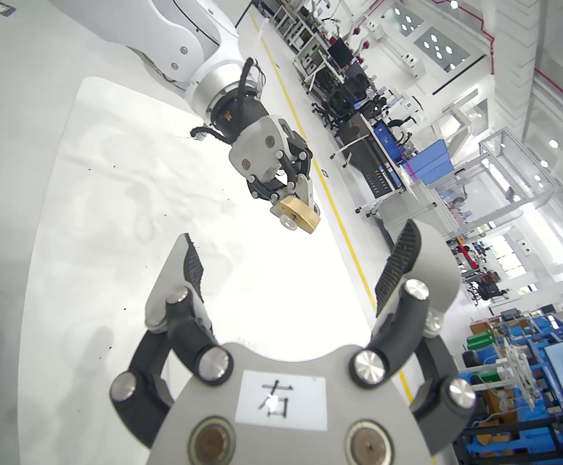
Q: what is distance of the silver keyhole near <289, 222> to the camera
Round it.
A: about 24 cm
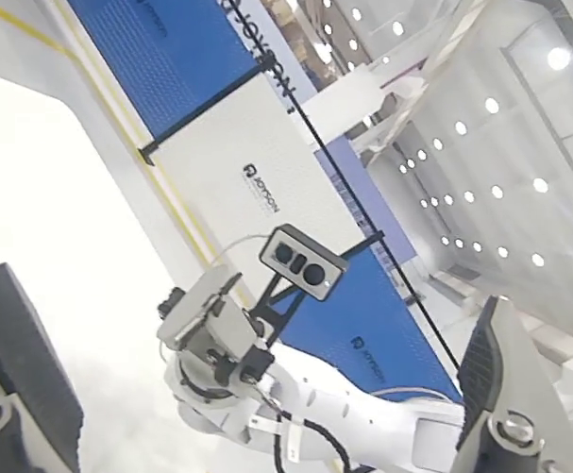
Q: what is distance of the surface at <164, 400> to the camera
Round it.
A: about 55 cm
